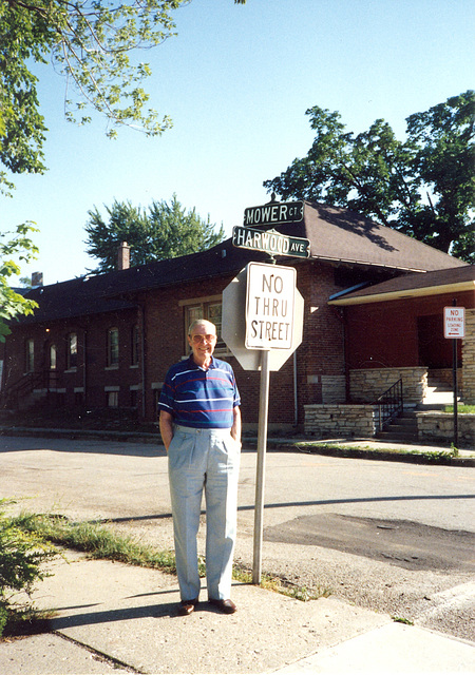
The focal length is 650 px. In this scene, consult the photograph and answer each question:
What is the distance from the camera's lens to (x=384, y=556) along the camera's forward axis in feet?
20.1

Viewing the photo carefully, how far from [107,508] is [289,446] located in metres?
9.09

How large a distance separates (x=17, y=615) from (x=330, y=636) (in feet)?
6.72

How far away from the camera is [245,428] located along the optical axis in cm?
2220

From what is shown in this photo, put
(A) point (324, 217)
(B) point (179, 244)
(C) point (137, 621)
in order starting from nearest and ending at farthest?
(C) point (137, 621), (A) point (324, 217), (B) point (179, 244)

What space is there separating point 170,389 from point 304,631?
1804 mm

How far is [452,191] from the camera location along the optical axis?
35312 mm

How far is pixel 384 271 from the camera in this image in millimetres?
23125

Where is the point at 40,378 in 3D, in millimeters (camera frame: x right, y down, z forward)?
(-11090, 2289, 36688)

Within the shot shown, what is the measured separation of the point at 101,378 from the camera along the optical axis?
3275cm

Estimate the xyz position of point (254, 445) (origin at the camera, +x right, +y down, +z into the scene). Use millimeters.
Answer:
(494, 3066, 18453)

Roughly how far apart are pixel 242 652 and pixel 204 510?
14.7ft

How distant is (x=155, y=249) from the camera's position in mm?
57719

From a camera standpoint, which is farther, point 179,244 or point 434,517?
point 179,244

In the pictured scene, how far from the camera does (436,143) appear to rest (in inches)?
1420

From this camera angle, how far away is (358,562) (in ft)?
19.4

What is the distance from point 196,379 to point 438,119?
36133 mm

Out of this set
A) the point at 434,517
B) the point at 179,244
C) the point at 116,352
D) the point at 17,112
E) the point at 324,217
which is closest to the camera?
the point at 434,517

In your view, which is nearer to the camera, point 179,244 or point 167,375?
point 167,375

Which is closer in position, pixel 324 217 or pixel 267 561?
pixel 267 561

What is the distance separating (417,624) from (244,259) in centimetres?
1934

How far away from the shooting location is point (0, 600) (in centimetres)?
444

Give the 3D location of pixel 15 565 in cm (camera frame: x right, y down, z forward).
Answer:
(-153, 157, 448)
